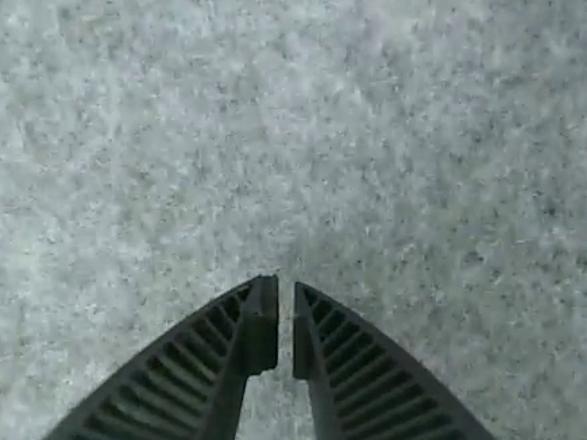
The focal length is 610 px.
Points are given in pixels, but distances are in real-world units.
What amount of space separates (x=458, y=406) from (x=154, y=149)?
0.091 meters

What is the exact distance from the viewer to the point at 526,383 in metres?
0.134

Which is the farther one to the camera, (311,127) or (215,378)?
(311,127)

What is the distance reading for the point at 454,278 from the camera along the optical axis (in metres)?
0.137

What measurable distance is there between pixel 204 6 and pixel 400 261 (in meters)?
0.077

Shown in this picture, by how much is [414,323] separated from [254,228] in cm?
4.3

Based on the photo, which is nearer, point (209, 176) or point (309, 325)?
point (309, 325)

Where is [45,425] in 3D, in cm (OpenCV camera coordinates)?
(-5.6, 4.7, 14.4)

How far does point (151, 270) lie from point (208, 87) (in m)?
0.045

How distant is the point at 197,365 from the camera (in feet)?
0.342

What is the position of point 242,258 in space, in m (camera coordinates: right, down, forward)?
(-0.012, 0.009, 0.142)

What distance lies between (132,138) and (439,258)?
0.077 m

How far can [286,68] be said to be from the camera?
0.144 m

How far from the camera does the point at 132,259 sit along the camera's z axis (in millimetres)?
145

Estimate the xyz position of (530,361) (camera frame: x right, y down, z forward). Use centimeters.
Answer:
(5.3, 3.1, 13.4)

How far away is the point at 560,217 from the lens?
0.136 meters

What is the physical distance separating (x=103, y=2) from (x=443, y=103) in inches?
3.39

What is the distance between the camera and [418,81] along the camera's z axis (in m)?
0.141

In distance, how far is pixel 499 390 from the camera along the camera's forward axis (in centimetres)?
13.4

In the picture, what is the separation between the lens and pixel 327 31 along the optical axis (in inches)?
5.67
